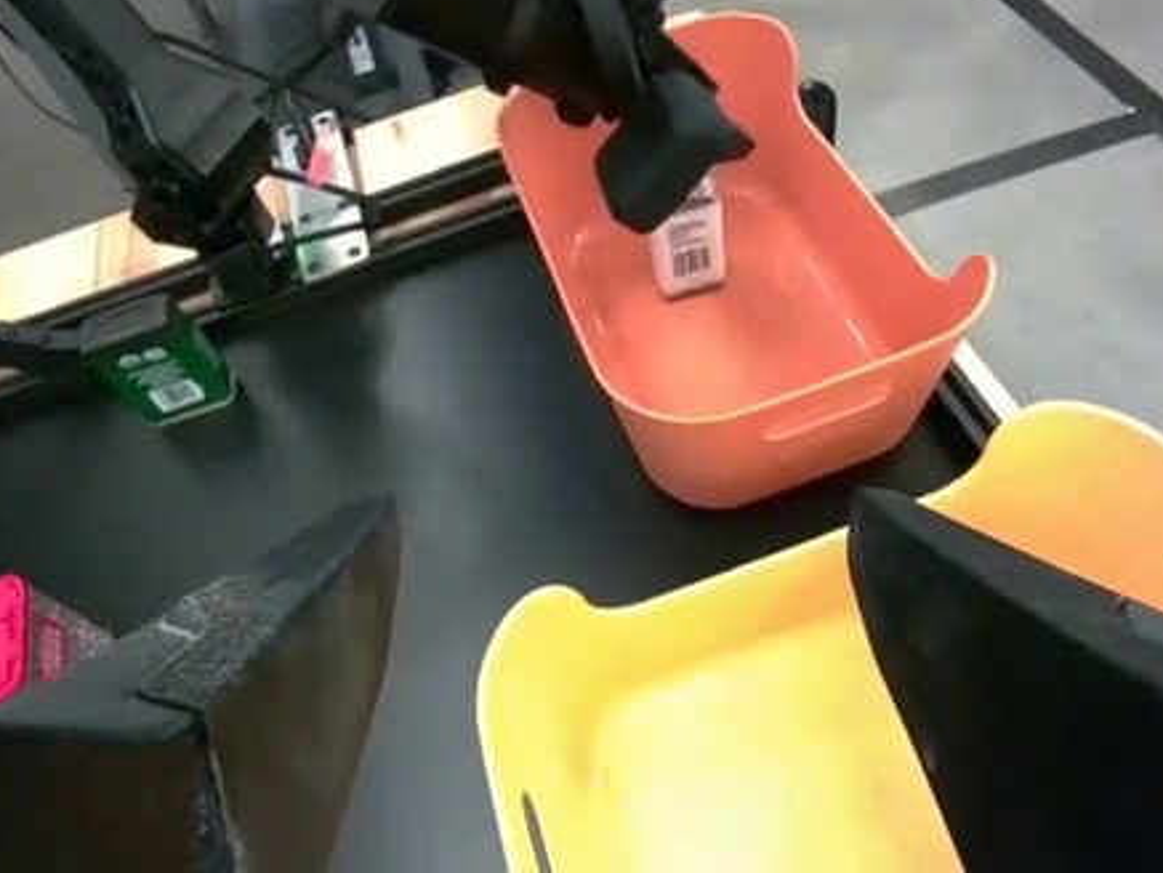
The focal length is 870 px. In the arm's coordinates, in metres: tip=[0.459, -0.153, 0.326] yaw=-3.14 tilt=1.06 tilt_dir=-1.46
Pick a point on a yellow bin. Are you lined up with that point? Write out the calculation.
Yellow bin: pixel (1100, 530)
Where the gripper would land, going straight down: below the picture
Offset right in the picture ≈ 0.166 m
Offset up in the picture ≈ 0.126 m
Picture right, in the arm's axes = (cos(yaw), sin(yaw)) = (cos(-3.14), sin(-3.14)) = (-1.000, -0.002)
Picture up, in the arm's axes = (-sin(yaw), cos(yaw)) = (0.002, -1.000)
Move = offset right × picture right + offset up × picture up = 0.166 × (-1.000, -0.002) + 0.126 × (0.002, -1.000) = (-0.166, -0.126) m
Target = tip + move = (0.459, -0.153) + (-0.166, -0.126) = (0.293, -0.279) m
Length of the move = √((-0.166)² + (-0.126)²) = 0.208 m
Lined up (within 0.02 m)? 0.208 ≥ 0.02, so no
